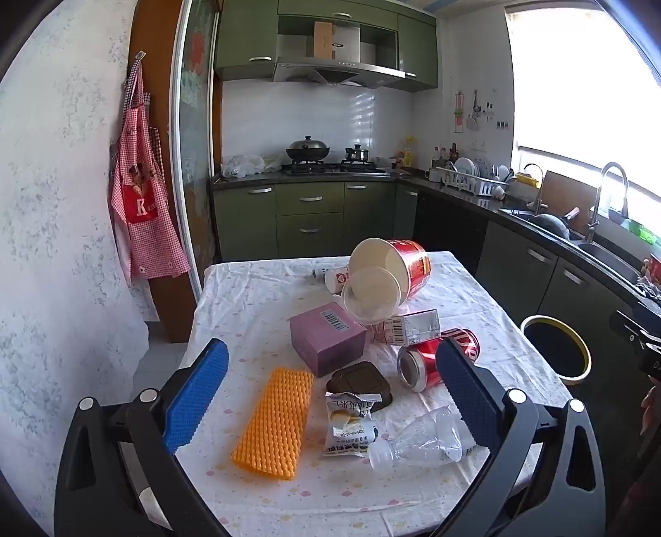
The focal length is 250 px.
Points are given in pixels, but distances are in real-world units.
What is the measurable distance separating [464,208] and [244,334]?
1.181 m

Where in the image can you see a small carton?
[408, 329]

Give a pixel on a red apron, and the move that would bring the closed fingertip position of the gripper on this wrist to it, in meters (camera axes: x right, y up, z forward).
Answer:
(139,199), offset (-0.763, 0.331, 0.665)

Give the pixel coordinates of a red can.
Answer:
[430,361]

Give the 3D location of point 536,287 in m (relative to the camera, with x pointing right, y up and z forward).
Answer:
(0.823, -0.060, 0.754)

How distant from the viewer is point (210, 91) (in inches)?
49.55

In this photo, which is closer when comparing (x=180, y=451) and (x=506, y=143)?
(x=180, y=451)

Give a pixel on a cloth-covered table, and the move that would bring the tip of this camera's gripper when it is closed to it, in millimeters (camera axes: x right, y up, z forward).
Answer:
(248, 314), offset (-142, -42, 307)

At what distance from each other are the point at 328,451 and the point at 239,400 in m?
0.129

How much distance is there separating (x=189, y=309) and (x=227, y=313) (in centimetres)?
87.5

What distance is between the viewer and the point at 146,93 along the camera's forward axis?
0.650m

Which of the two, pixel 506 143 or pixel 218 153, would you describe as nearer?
pixel 506 143

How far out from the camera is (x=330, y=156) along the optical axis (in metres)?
2.014

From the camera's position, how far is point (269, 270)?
0.549 meters

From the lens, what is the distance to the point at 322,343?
30.9 centimetres

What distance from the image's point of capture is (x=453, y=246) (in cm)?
125.1

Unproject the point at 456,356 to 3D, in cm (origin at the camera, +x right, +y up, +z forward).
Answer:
(5.0, -3.3, 8.5)

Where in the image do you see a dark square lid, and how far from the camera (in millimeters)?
(359,384), 283 millimeters

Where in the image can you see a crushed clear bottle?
(421, 439)

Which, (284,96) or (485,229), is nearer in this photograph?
(485,229)

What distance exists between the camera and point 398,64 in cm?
142.2

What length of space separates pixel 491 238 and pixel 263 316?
41.03 inches

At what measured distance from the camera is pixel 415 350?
0.287 metres
